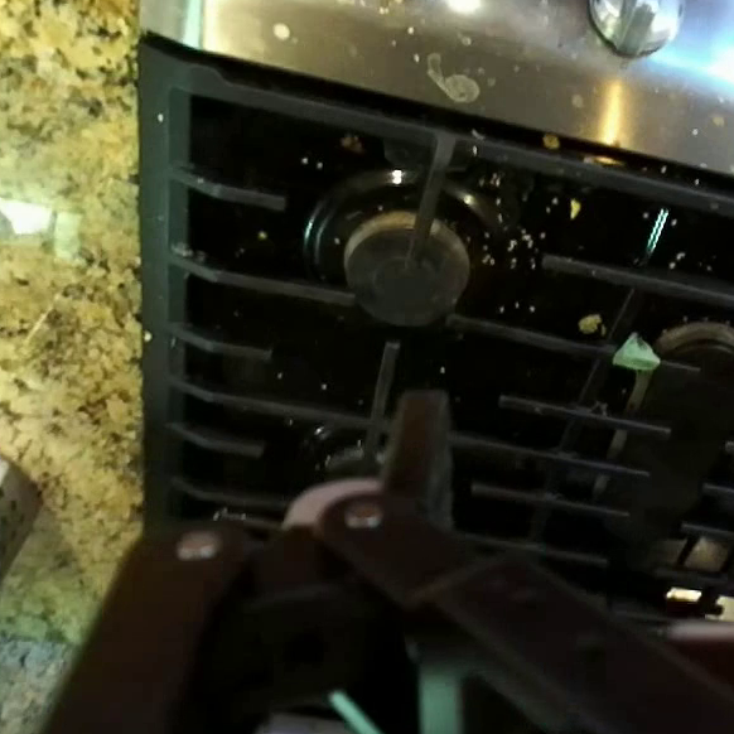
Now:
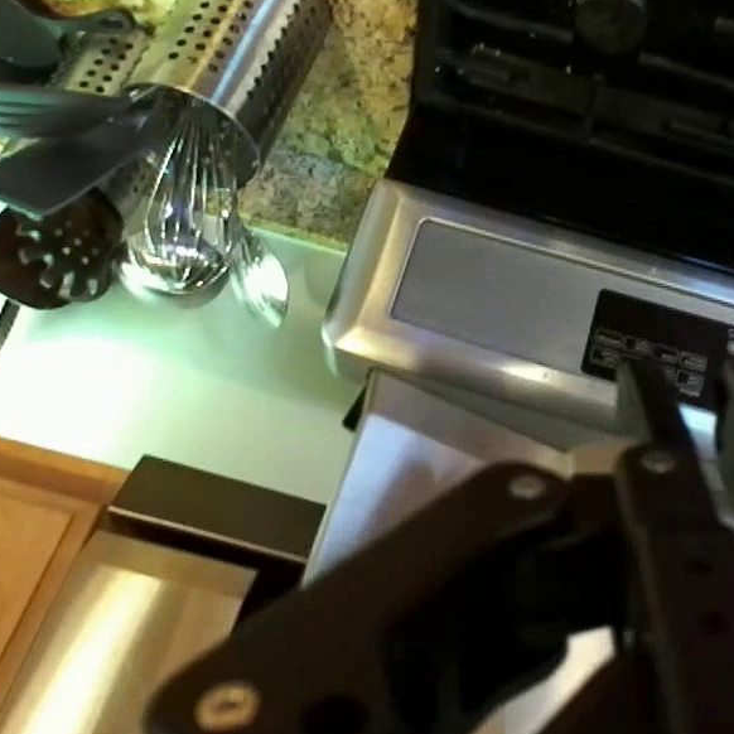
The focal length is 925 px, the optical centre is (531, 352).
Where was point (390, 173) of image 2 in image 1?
hidden
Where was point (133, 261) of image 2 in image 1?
out of view
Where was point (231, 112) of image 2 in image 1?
out of view
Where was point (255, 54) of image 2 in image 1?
out of view
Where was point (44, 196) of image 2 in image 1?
out of view
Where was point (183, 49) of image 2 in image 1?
out of view
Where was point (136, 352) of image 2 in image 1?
out of view
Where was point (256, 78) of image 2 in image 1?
out of view
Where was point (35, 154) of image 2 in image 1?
out of view
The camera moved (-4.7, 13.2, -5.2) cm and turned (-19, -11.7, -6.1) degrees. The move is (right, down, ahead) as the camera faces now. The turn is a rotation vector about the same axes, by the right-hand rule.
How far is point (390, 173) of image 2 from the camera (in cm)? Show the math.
In image 1: hidden, so can't triangulate
Depth by eye ~ 83.4 cm
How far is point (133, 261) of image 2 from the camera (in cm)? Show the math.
In image 1: out of view, so can't triangulate
Depth by eye ~ 79.2 cm
